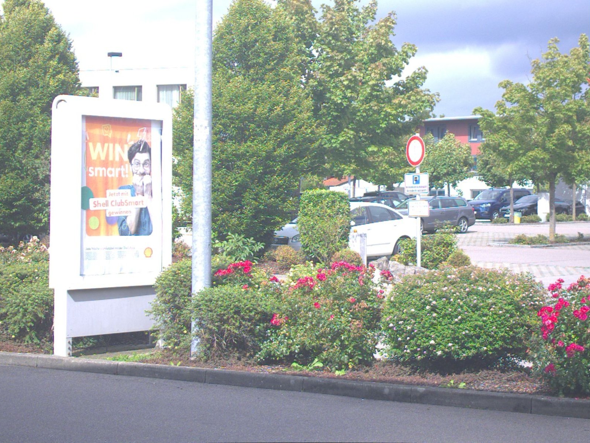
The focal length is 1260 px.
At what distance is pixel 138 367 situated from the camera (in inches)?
449

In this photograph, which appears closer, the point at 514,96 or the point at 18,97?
the point at 18,97

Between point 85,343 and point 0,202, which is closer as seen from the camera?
point 85,343

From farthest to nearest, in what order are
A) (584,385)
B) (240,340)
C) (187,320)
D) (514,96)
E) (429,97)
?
(514,96), (429,97), (187,320), (240,340), (584,385)

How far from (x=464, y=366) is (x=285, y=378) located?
5.03 feet

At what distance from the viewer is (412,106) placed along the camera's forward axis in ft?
99.5

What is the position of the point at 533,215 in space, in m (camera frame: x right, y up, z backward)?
(11.49, 0.31, -60.76)

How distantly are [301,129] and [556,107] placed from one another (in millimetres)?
13671

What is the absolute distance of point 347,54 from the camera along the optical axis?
30361 mm

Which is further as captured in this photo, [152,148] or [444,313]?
[152,148]

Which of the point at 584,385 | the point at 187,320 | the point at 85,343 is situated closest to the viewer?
the point at 584,385

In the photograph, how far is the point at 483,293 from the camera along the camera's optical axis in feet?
33.8

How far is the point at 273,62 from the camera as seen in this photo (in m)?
26.9

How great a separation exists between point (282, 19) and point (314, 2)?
5.27 m

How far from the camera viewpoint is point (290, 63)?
27.3 meters

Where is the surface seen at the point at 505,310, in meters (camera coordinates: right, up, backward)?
(1.71, -0.72, -10.23)

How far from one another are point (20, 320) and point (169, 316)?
178cm

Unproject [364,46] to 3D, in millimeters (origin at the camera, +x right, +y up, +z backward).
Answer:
(1701, 4256, -31005)

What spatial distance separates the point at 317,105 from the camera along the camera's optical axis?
27.1m

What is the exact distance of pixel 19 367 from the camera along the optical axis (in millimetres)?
12175

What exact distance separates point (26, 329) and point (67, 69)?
66.9ft

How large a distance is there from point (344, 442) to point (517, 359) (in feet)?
9.03

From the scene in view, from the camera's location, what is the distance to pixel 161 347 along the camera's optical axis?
1411cm
